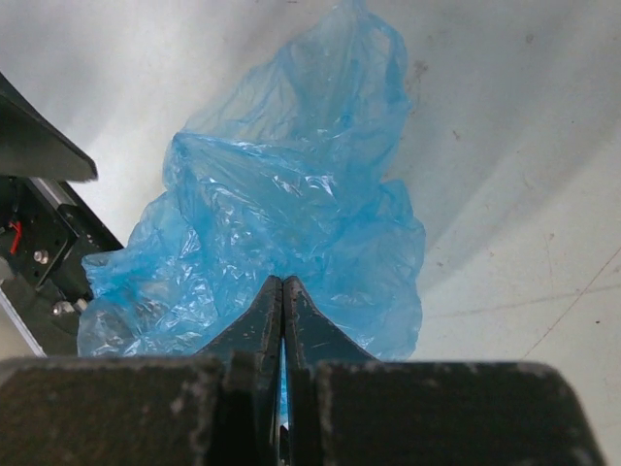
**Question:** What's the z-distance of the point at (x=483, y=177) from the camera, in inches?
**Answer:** Its depth is about 11.4 in.

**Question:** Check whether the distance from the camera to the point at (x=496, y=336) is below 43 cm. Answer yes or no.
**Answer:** yes

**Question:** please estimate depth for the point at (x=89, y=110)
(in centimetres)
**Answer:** Somewhere near 40.5 cm.

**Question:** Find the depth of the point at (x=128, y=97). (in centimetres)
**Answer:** Looks like 39.0 cm.

